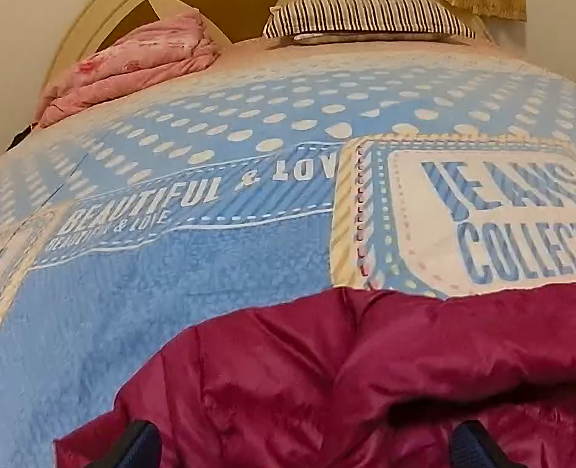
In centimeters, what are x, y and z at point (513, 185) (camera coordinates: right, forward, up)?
(19.1, 28.6, 5.1)

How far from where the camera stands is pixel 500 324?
0.106 m

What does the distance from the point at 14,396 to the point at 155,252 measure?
14.2cm

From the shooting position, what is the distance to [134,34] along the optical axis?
3.757 ft

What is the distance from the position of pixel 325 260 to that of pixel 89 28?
1569 mm

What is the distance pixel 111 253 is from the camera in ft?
0.907

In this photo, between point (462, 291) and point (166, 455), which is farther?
point (462, 291)

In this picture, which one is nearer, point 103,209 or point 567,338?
point 567,338

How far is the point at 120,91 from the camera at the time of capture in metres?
0.936

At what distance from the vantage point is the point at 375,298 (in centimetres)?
14.5

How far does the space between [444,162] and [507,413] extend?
0.271m

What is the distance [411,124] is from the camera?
408 mm

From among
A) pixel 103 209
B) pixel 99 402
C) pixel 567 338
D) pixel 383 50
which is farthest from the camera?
pixel 383 50

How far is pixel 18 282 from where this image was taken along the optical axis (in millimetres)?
275

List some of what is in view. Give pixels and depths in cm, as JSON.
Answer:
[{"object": "blue blanket", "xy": [190, 287], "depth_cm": 22.8}, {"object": "folded pink quilt", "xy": [128, 61], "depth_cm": 94.9}, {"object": "striped pillow", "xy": [362, 16], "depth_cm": 101.6}, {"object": "magenta puffer jacket", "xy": [423, 385], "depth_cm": 9.7}]

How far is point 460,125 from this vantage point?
15.85 inches

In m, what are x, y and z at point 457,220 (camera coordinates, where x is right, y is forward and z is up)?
(0.118, 0.250, 0.014)

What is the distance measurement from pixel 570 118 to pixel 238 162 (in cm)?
48.3
